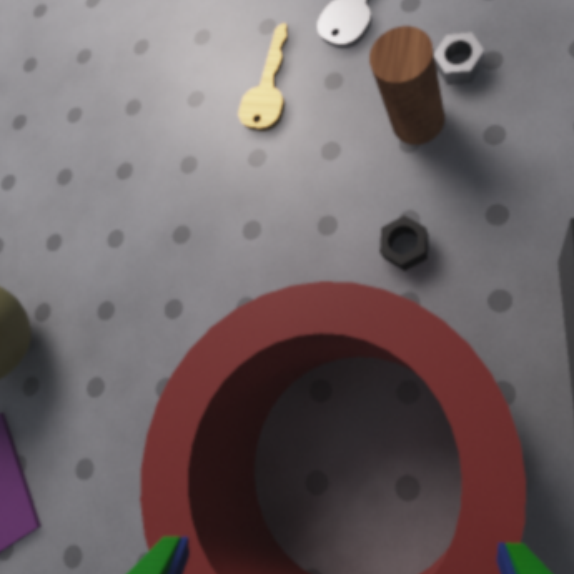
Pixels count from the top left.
the cylinder at [408, 84] left or right of hand: right
the nut at [460, 47] left or right of hand: right
the key at [355, 7] gripper-relative location: right: 0cm, up: 13cm, forward: 16cm
jaw alignment to the key at [267, 94]: left: 3cm, up: 10cm
